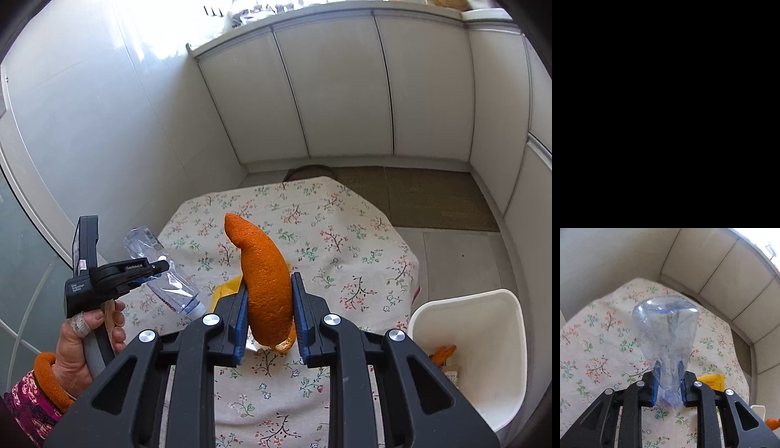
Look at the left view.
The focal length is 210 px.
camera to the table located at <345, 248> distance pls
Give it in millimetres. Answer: 342 millimetres
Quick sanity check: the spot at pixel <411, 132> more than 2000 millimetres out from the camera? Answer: no
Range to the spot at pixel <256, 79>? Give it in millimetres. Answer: 749 millimetres
